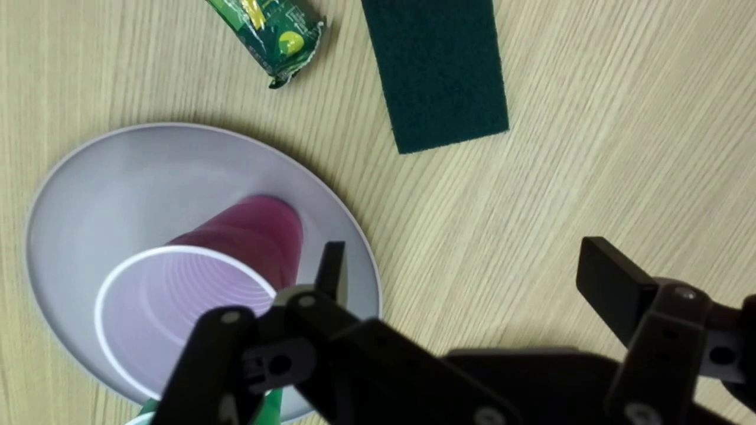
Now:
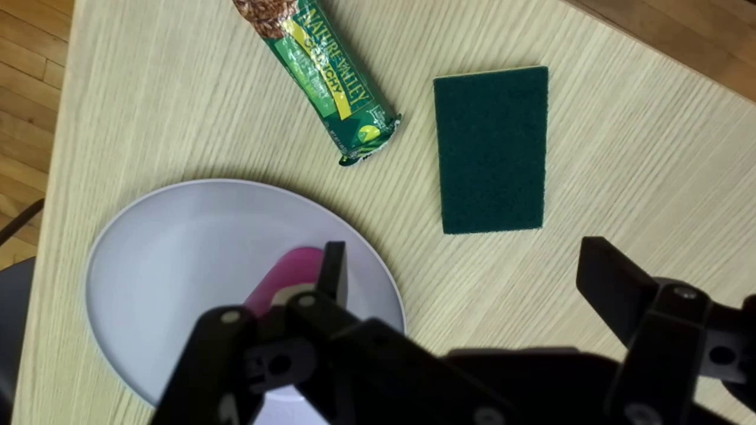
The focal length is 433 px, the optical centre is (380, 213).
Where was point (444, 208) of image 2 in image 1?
[393, 122]
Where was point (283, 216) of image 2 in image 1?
[222, 162]
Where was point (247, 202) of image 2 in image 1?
[180, 151]
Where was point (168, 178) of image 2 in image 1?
[93, 137]
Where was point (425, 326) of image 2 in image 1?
[402, 271]
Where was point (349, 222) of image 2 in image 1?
[296, 159]
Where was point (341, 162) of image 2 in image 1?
[271, 86]
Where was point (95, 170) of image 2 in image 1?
[16, 140]
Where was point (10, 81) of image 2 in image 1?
out of view
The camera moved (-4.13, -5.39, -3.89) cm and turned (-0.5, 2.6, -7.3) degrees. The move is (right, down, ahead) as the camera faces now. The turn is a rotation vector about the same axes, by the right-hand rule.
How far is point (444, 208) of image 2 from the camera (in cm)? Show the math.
Same point in image 1: (393, 122)
Lens distortion: small
Corrected for the turn = (393, 122) rotated by (0.5, -2.6, 7.3) degrees = (385, 119)
Parallax in y = 119 - 208 = -89 px
Pixels from centre = 119 - 213 = -94 px
Depth = (focal length * move down - pixels from centre * move ahead) / parallax = (433 * (-5.39) - (-94) * (-3.89)) / (-89) = (-2333.87 - 365.66) / (-89) = -2699.53 / (-89) = 30.3 cm
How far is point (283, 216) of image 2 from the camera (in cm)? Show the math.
Same point in image 1: (222, 162)
Lens distortion: small
Corrected for the turn = (222, 162) rotated by (0.5, -2.6, 7.3) degrees = (207, 136)
Parallax in y = 136 - 216 = -80 px
Pixels from centre = 136 - 213 = -77 px
Depth = (focal length * move down - pixels from centre * move ahead) / parallax = (433 * (-5.39) - (-77) * (-3.89)) / (-80) = (-2333.87 - 299.53) / (-80) = -2633.4 / (-80) = 32.9 cm
